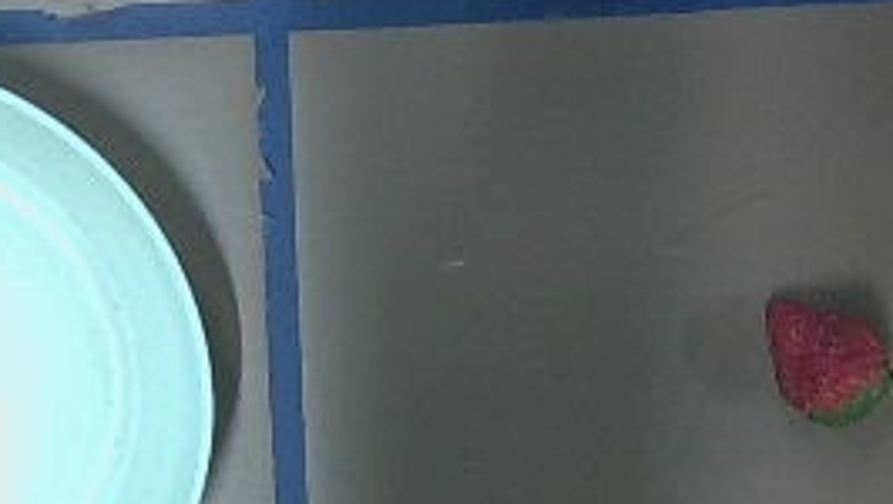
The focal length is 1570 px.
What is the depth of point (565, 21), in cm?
44.1
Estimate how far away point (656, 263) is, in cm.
45.6
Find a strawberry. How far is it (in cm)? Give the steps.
Pixel: (830, 354)
Edge pixels: (770, 352), (890, 382)
Size in the image = √((890 - 770)² + (382 - 352)²) = 124 px
Real size ≈ 3.3 cm
Depth = focal length · real size / size in the image = 1570 · 3.3 / 124 = 41.8 cm
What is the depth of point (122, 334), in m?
0.45
